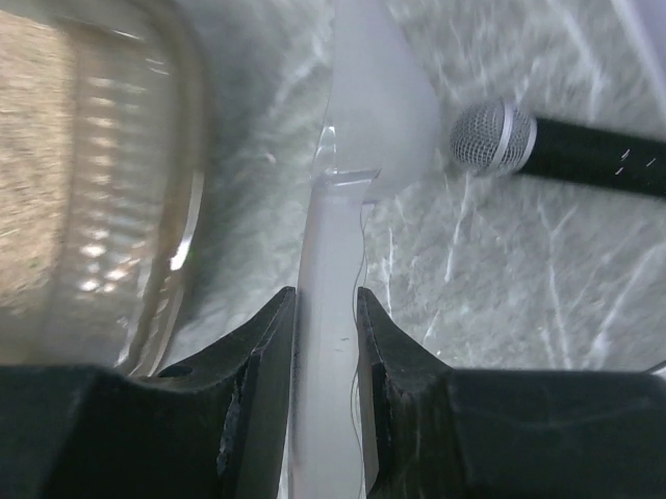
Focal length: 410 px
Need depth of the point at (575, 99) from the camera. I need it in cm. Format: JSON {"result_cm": 28.8}
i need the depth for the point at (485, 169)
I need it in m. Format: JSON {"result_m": 0.256}
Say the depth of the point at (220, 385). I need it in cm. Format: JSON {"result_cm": 6.3}
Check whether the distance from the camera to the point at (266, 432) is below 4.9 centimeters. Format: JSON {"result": false}
